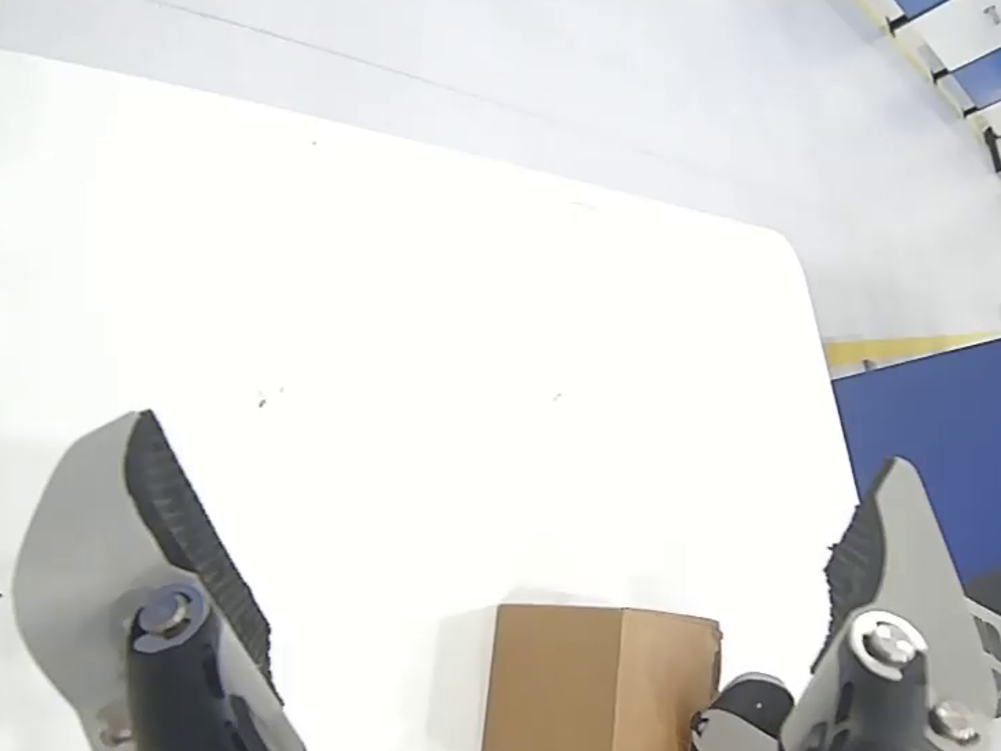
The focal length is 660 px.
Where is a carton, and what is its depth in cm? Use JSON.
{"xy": [585, 702], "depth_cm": 27.5}
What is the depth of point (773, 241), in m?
0.66
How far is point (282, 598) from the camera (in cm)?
25.8
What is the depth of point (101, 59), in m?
0.87
